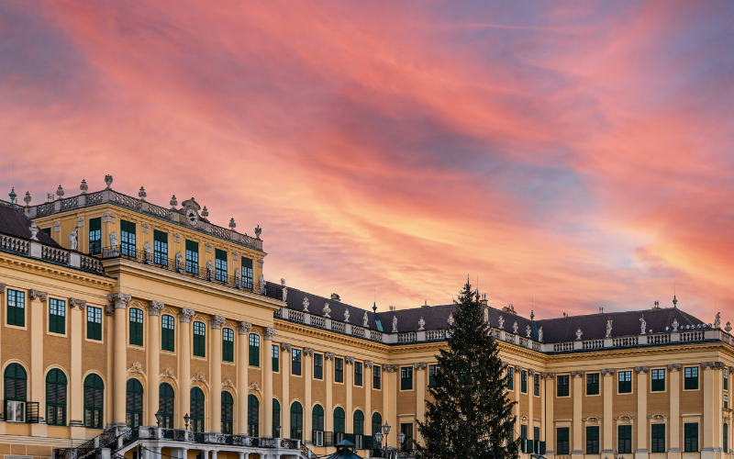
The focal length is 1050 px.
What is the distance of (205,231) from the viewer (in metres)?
65.8

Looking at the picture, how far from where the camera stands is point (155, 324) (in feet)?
198

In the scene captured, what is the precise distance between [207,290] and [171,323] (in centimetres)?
352

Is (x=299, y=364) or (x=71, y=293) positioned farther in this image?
(x=299, y=364)

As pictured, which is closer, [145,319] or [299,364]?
[145,319]

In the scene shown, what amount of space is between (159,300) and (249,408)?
470 inches

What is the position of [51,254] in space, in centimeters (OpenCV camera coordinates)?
(-1654, 132, 5531)

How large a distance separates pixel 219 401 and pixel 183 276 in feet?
27.6

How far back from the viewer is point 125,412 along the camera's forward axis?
5753 cm

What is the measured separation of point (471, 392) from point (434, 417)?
250 centimetres

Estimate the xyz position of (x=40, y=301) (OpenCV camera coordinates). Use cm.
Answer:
(-1679, 371, 5425)

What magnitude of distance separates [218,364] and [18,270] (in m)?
16.0

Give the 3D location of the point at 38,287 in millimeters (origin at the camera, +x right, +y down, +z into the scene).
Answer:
(-16861, 2995, 54188)

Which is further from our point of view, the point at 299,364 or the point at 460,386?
the point at 299,364

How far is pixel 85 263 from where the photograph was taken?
5731 centimetres

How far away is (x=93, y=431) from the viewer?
56188mm

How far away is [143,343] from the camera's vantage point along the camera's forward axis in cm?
5994

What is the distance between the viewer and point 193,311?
63.1 metres

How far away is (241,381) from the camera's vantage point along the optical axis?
221ft

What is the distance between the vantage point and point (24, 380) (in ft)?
174

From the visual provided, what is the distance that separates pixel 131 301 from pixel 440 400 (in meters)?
18.4
